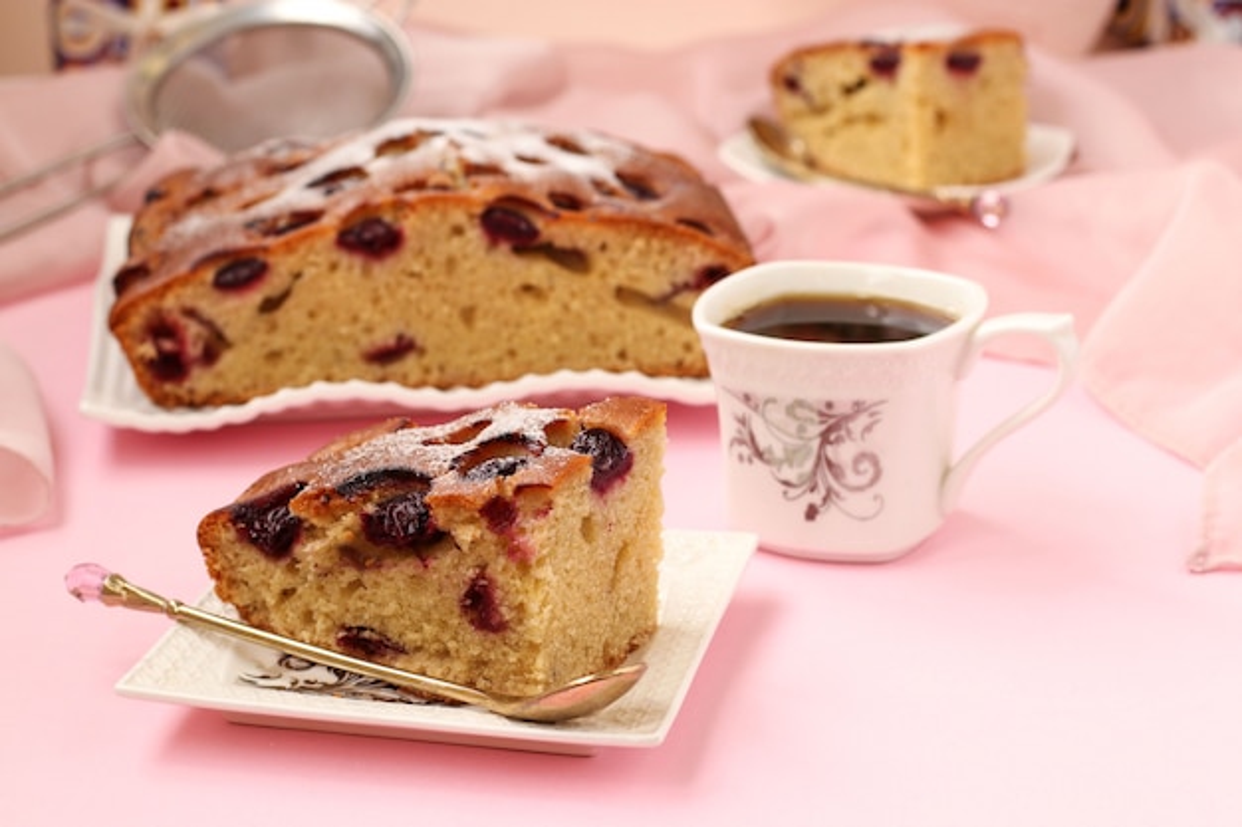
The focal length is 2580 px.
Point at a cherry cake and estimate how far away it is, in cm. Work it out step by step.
Position in the image: (419, 262)
Opposite edges: (116, 286), (741, 238)
Size in the image = sqrt((741 - 116)**2 + (286 - 238)**2) = 627 px
Actual size ~ 20.1 cm
Depth = focal length * actual size / size in the image = 2580 * 20.1 / 627 = 82.7 cm
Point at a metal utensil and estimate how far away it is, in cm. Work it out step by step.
Position in the image: (506, 707)
Opposite edges: (66, 584), (610, 703)
Size in the image = sqrt((610 - 66)**2 + (703 - 584)**2) = 557 px
Actual size ~ 13.1 cm
Depth = focal length * actual size / size in the image = 2580 * 13.1 / 557 = 60.7 cm
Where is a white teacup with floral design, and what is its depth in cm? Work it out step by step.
Position in the image: (854, 409)
Opposite edges: (727, 465), (1068, 318)
Size in the image = sqrt((1068 - 727)**2 + (465 - 318)**2) = 371 px
Actual size ~ 10.1 cm
Depth = focal length * actual size / size in the image = 2580 * 10.1 / 371 = 70.2 cm
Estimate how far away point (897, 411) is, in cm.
69.2
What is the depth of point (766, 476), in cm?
70.7
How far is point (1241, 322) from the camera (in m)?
0.817
